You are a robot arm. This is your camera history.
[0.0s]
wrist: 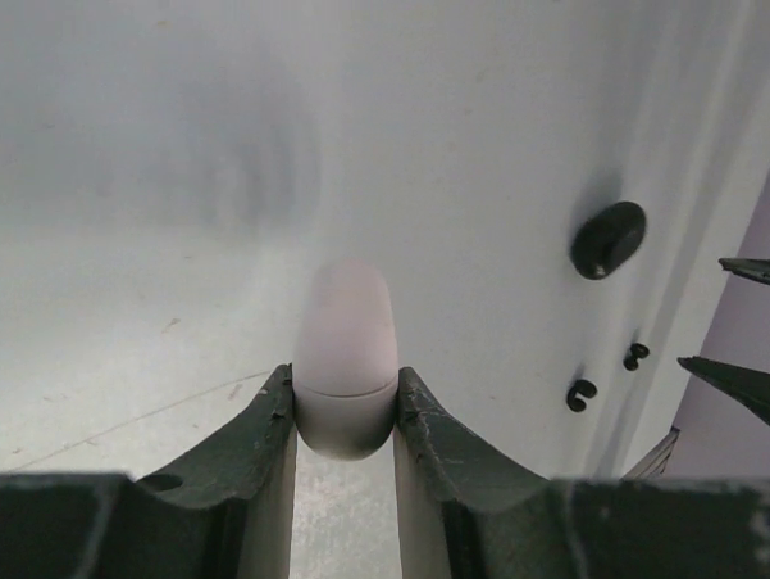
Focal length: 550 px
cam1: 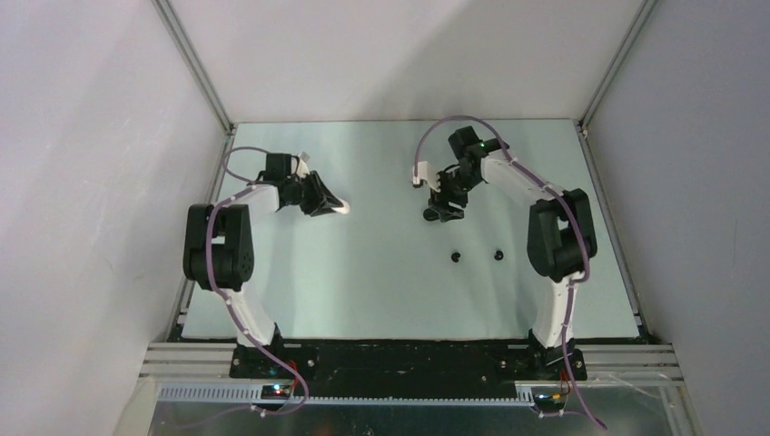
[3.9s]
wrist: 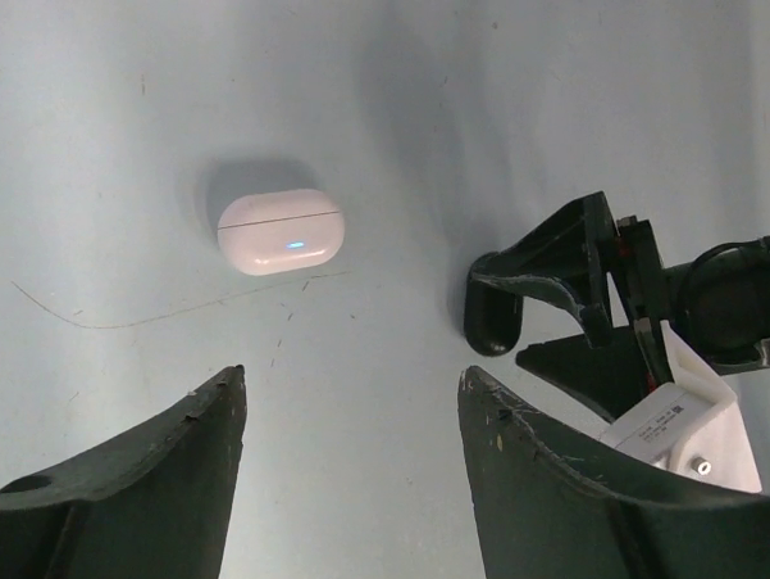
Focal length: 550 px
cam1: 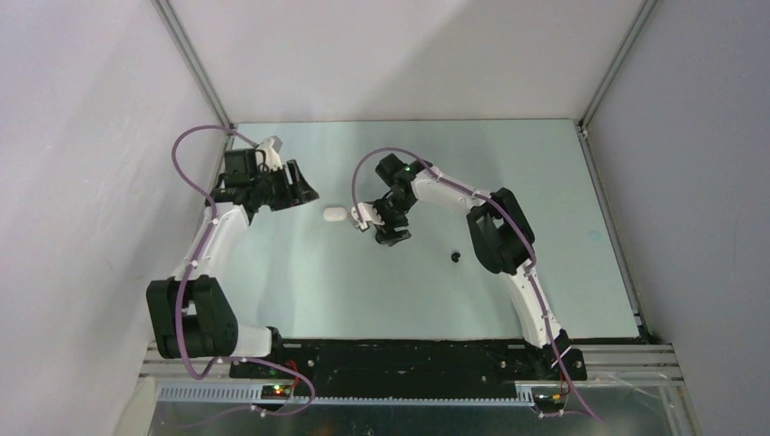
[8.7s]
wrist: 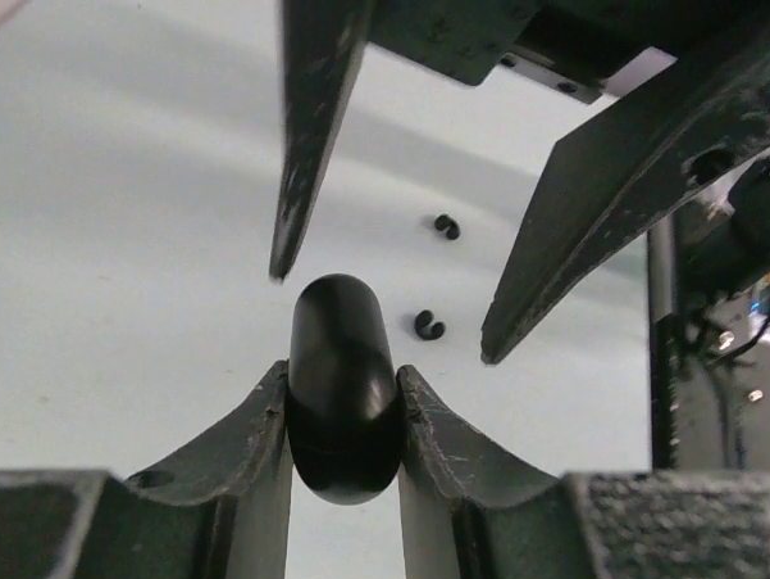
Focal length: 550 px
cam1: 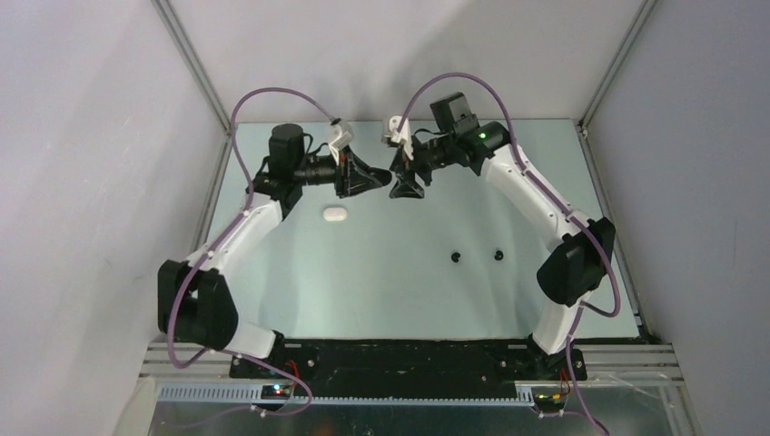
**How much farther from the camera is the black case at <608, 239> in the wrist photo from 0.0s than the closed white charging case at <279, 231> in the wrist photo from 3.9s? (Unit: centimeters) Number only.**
5.6

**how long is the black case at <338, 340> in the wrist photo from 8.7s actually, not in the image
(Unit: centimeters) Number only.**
5.6

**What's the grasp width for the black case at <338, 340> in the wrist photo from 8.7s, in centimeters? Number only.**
2.4

